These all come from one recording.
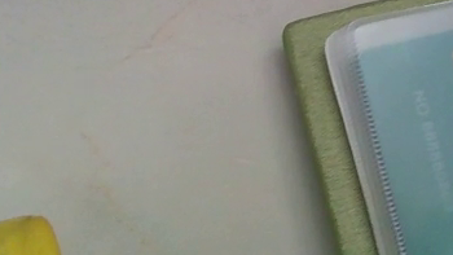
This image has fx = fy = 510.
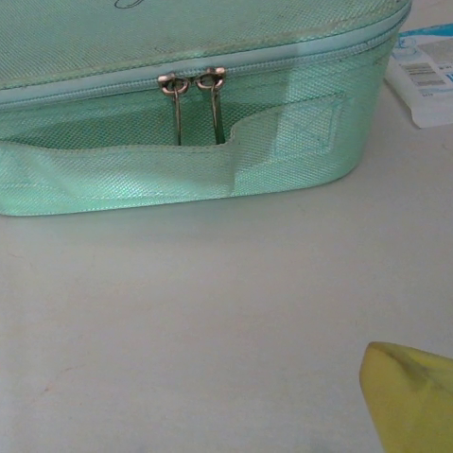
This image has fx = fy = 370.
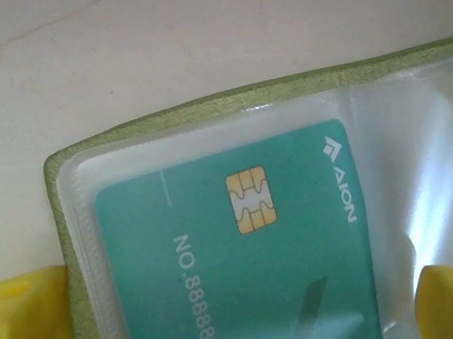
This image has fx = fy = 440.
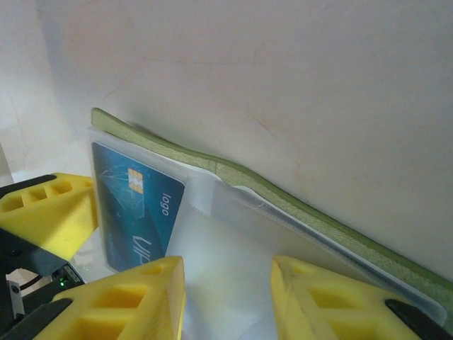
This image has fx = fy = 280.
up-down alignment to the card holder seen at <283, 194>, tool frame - 1 in up
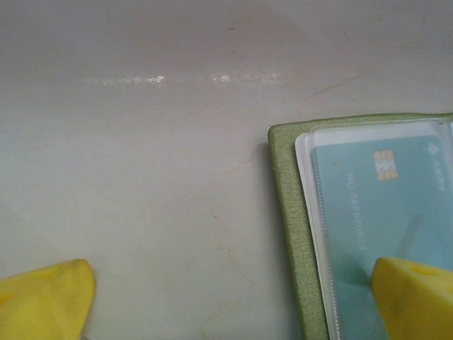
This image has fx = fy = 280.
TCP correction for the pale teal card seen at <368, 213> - 2 in right / 1 in up
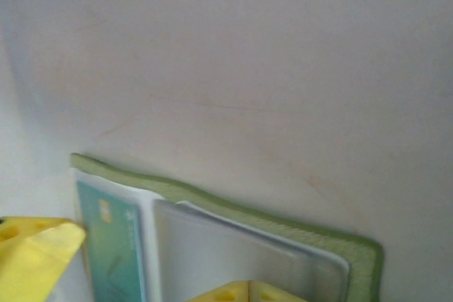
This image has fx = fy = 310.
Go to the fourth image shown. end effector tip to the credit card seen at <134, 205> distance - 2 in
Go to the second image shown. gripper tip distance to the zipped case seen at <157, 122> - 4 in
